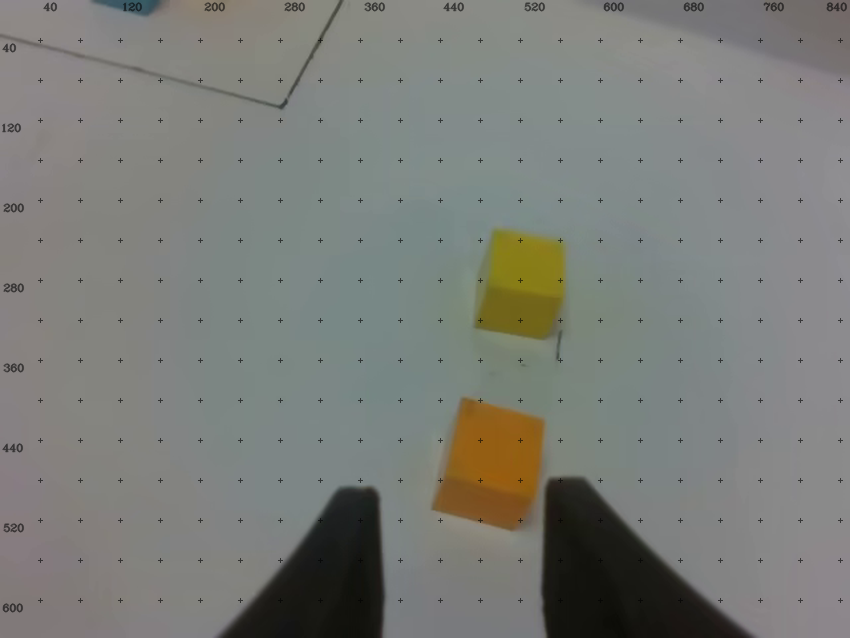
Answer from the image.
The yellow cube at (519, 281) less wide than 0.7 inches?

no

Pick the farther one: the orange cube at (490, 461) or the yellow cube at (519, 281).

The yellow cube is deeper.

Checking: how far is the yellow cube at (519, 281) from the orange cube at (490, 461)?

About 4.2 inches apart.

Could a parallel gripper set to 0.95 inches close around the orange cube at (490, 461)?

no

